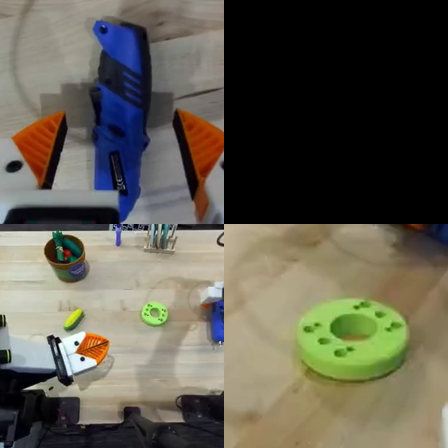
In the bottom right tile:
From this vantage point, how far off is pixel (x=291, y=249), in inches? 23.1 inches
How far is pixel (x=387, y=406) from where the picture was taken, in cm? 40.0 centimetres
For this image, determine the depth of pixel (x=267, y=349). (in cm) 45.3 centimetres
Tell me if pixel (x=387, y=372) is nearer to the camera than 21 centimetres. no
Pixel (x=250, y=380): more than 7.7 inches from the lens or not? yes
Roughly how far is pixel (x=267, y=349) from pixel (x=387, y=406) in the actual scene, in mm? 112 millimetres
